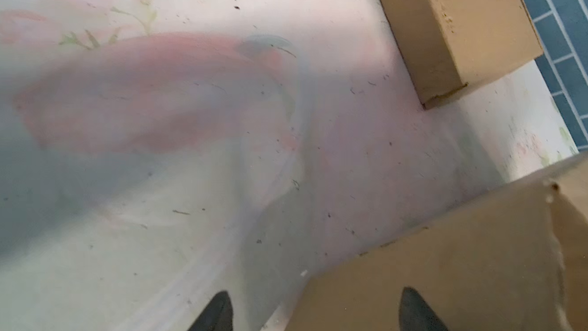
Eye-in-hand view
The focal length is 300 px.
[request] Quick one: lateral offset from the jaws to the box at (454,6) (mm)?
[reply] right 166
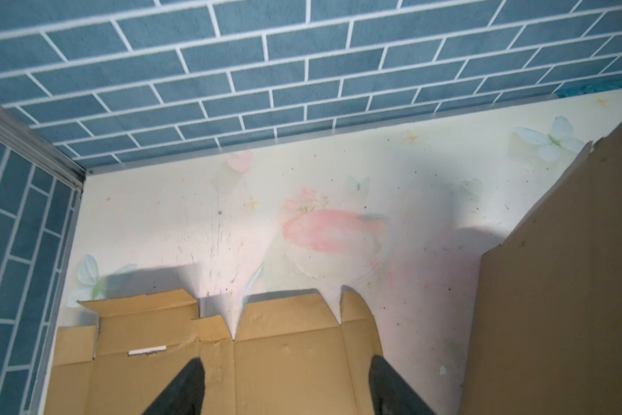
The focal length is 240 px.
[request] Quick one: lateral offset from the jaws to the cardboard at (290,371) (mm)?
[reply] right 11
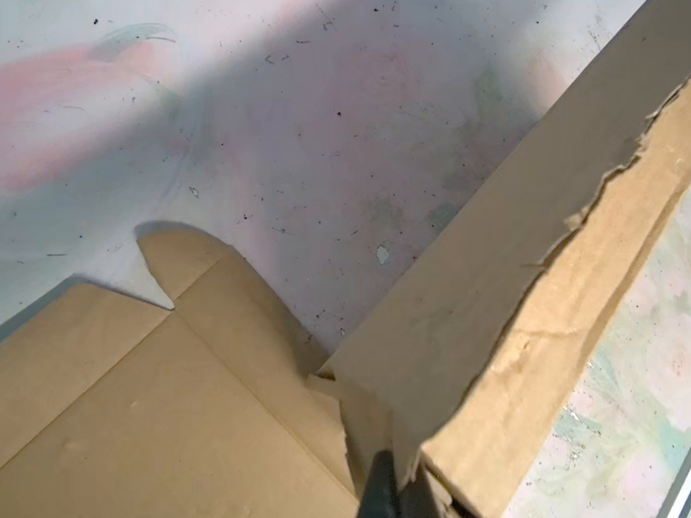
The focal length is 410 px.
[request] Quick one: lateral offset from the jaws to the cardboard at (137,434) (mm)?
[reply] left 150
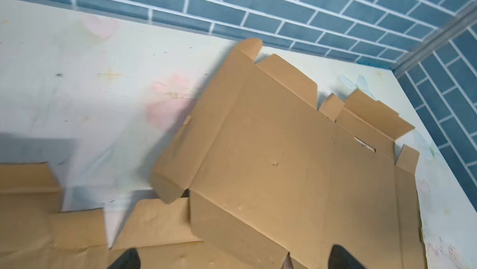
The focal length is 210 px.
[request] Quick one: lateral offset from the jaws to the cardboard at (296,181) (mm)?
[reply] right 110
